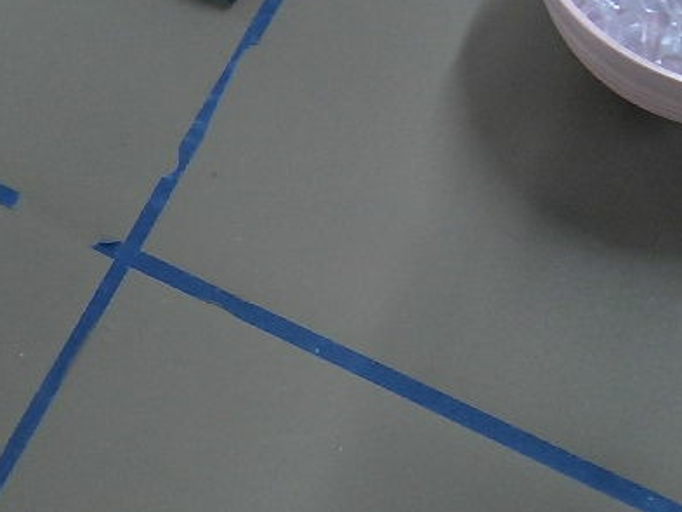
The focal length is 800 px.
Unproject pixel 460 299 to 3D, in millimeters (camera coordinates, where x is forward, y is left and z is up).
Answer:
(379, -57, -21)

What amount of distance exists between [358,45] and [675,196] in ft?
0.589

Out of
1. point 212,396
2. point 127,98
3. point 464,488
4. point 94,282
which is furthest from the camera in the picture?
point 127,98

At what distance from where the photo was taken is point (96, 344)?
0.405 metres

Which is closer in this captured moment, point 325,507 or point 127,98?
point 325,507

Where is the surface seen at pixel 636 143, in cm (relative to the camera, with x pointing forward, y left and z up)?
(38.7, -14.4, 5.5)

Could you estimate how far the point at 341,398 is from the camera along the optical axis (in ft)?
1.231

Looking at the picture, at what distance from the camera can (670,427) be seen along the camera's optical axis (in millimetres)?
346

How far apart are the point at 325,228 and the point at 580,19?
15.5 cm

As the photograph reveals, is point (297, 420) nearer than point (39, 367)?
Yes

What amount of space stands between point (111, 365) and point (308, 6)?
21.5cm

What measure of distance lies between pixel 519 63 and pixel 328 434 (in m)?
0.210

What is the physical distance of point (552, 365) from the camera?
36.3 centimetres

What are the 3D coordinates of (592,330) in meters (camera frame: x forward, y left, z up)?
(0.364, -0.116, -0.034)

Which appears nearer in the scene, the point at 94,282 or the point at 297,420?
the point at 297,420

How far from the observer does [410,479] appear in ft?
1.178

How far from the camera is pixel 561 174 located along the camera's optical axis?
1.274 ft

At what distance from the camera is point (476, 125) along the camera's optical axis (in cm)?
40.4

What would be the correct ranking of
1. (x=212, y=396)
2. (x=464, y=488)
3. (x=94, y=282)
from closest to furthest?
1. (x=464, y=488)
2. (x=212, y=396)
3. (x=94, y=282)

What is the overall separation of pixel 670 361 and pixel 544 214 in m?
0.090

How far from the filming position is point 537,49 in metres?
0.410

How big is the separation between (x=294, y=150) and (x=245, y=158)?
0.026 m

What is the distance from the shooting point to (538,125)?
0.398m
